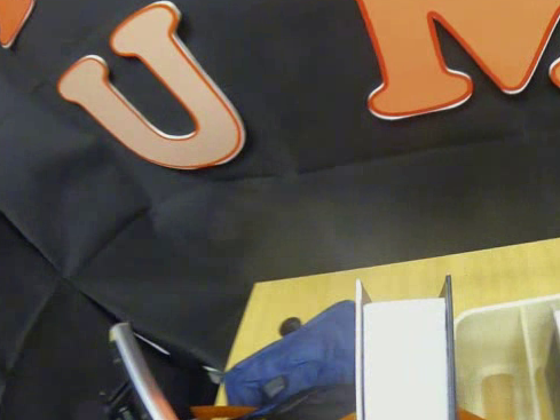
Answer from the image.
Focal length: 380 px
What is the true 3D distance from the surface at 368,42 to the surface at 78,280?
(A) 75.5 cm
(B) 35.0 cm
A
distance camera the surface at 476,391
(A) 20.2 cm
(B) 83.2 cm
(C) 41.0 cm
C
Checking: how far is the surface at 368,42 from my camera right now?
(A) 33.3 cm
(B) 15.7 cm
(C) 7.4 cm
A
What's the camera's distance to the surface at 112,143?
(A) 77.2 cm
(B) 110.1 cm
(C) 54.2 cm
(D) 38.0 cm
C
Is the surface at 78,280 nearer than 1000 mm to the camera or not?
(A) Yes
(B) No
A
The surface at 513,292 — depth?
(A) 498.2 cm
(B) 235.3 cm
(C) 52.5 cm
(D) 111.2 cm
C
